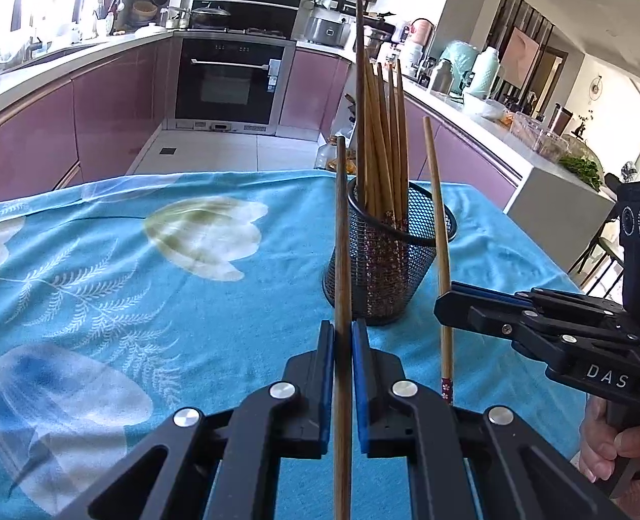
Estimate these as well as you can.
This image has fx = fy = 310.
- What's the depth of point (126, 145) in this frame in cm? Round it.
- approx. 136 cm
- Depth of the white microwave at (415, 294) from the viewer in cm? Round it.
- not found
- Find a blue floral tablecloth. Give the pixel, then the depth in cm.
- (135, 278), 23 cm
- Would you say point (94, 208) lies more than 50 cm from where the camera is?
- no
